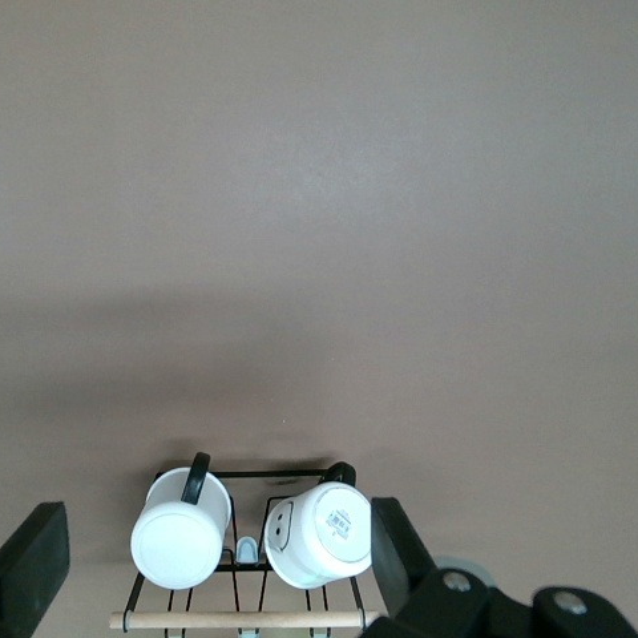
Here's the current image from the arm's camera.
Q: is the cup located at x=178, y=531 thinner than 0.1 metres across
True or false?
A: True
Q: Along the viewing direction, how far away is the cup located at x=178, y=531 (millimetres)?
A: The cup located at x=178, y=531 sits about 480 millimetres away.
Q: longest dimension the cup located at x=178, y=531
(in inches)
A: 4.6 inches.
